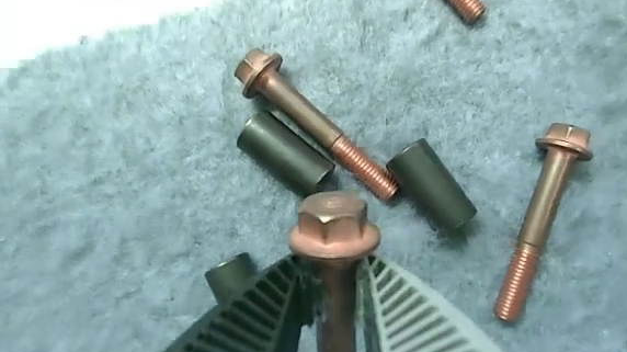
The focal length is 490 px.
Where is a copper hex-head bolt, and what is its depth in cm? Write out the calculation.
Location: (566, 143)
Edge pixels: (496, 298), (574, 126)
Apparent size = √((574 - 496)² + (298 - 126)²) = 189 px
True size ≈ 6.8 cm
Distance = focal length · true size / apparent size = 490 · 6.8 / 189 = 17.6 cm
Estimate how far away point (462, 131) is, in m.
0.191
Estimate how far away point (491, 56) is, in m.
0.191
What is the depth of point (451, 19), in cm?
19.3
